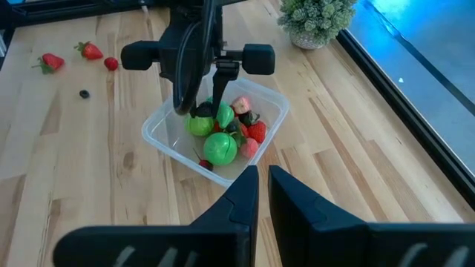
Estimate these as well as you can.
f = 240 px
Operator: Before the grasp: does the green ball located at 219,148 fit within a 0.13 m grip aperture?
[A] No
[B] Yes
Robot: B
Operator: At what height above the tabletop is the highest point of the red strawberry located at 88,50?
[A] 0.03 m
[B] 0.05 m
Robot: A
